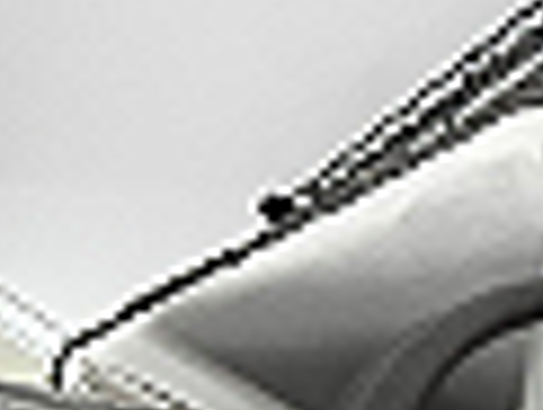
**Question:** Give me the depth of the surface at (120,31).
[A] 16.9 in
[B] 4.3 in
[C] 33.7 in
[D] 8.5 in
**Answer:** [C] 33.7 in

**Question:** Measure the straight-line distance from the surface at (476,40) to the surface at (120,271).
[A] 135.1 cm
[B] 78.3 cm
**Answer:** [B] 78.3 cm

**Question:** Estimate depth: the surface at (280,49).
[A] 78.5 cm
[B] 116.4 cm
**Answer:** [A] 78.5 cm

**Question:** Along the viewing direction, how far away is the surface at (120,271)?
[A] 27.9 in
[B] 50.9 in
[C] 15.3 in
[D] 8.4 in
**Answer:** [B] 50.9 in

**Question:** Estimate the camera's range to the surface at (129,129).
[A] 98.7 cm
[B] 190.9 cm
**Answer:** [A] 98.7 cm

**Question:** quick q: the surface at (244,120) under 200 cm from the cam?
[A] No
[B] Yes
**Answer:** [B] Yes

